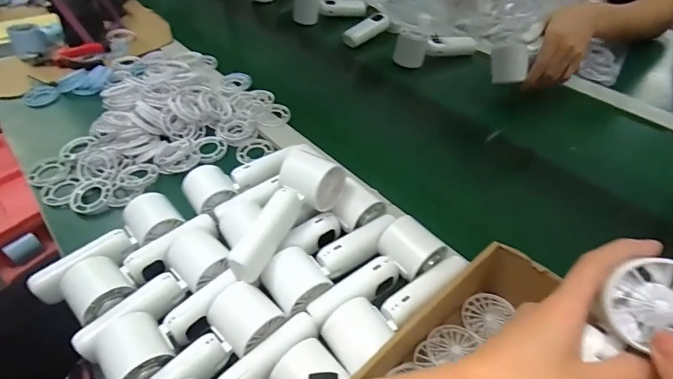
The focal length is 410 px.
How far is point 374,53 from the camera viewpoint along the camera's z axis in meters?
0.83

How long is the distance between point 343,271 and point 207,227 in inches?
6.42

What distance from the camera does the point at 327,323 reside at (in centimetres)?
36.3

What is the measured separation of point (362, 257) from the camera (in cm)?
42.9

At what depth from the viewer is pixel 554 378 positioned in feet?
0.75

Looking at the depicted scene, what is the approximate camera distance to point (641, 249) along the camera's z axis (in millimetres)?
249

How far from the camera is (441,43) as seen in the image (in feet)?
2.51

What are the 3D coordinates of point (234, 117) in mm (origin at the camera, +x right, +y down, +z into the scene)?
(-159, -113, 636)

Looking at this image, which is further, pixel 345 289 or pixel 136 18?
pixel 136 18

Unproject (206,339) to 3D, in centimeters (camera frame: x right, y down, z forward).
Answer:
(-11.4, 13.0, 35.4)

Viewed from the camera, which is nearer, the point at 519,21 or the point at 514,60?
the point at 514,60

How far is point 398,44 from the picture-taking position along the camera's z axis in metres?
0.75

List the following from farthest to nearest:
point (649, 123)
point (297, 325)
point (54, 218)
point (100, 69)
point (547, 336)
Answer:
point (100, 69), point (649, 123), point (54, 218), point (297, 325), point (547, 336)

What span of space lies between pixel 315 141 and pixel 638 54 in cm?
68.1

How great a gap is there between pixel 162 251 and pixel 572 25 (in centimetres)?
63.7

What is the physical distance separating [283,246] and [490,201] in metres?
0.37

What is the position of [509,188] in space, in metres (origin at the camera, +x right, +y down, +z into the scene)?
(0.267, -0.002, 0.624)

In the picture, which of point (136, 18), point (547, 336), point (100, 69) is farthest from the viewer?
point (136, 18)

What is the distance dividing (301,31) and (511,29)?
44.7 centimetres

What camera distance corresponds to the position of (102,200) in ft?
1.72

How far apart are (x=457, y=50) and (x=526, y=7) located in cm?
17.0

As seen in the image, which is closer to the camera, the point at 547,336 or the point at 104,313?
the point at 547,336

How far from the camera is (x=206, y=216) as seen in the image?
0.47m
